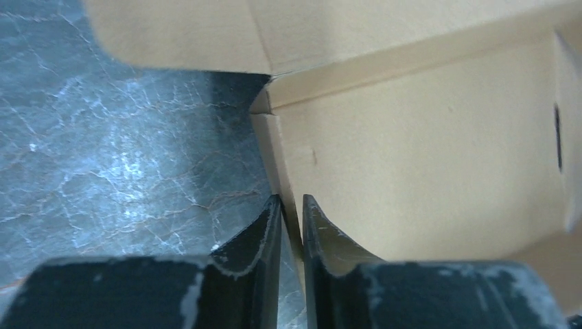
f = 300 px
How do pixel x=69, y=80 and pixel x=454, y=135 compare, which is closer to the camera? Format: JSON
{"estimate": "pixel x=69, y=80"}

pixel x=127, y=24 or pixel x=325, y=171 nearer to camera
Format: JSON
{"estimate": "pixel x=127, y=24"}

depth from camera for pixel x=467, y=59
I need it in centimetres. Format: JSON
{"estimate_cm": 23}

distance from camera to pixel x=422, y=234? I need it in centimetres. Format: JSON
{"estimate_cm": 23}

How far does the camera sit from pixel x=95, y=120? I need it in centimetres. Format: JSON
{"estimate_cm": 15}

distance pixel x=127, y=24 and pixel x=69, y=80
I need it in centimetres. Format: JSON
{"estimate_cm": 4}

